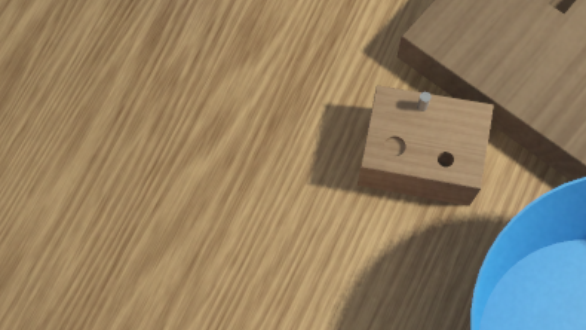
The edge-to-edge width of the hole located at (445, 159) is 1 cm.
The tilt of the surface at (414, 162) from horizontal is 0°.
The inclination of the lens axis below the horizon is 69°.
